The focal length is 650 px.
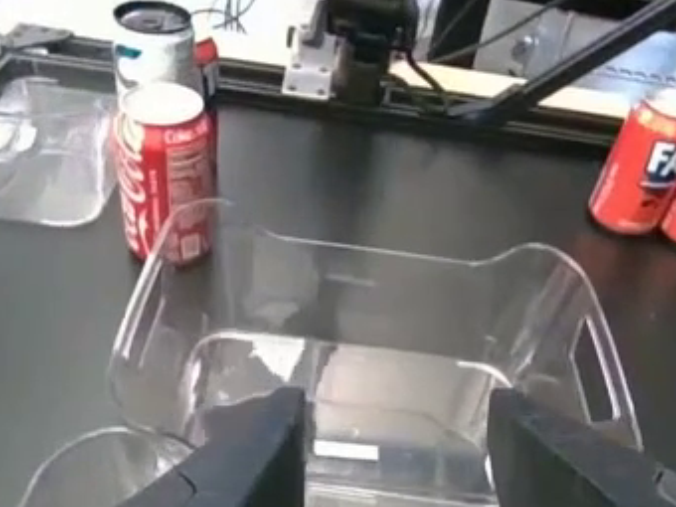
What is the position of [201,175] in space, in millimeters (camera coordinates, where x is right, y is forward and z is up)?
(-97, 465, 54)

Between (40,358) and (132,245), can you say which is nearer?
(40,358)

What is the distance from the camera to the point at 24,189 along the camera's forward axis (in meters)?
0.548

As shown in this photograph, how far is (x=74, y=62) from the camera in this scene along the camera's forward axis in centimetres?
70.3

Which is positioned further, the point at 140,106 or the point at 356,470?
the point at 140,106

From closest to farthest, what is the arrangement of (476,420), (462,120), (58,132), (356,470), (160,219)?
(356,470)
(476,420)
(160,219)
(58,132)
(462,120)

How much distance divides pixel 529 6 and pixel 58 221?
0.918 metres

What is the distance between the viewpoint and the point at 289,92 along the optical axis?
70.8cm

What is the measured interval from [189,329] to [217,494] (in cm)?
40.1

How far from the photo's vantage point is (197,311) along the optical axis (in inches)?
18.45

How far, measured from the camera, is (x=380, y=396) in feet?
1.420

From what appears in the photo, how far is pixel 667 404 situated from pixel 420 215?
0.260 meters

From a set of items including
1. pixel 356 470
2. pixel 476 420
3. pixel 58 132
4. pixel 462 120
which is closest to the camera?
pixel 356 470

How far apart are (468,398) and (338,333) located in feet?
0.336

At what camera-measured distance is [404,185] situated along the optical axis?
2.070 ft

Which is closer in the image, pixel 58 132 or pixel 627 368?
pixel 627 368

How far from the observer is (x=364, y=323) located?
455mm

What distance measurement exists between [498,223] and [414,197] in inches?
3.23

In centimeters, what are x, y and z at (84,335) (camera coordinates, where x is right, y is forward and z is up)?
(-17.4, 44.2, -5.6)

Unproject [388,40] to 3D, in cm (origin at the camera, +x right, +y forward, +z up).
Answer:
(5.2, 67.3, 21.6)

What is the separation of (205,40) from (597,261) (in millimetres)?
387

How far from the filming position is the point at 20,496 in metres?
0.351

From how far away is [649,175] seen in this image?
1.886ft
